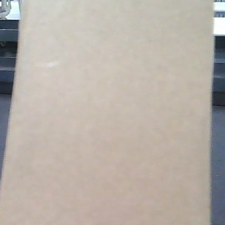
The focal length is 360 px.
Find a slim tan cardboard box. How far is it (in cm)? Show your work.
Location: (104, 157)
Opposite edges: (3, 164), (209, 166)
Span in pixels = √((209 - 3)² + (166 - 164)²) = 206 px
Physical span ≈ 4.9 cm
Distance from the camera = focal length × physical span / span in pixels = 360 × 4.9 / 206 = 8.6 cm
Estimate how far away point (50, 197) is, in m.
0.084
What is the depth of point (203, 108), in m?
0.086
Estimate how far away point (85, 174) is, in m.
0.084
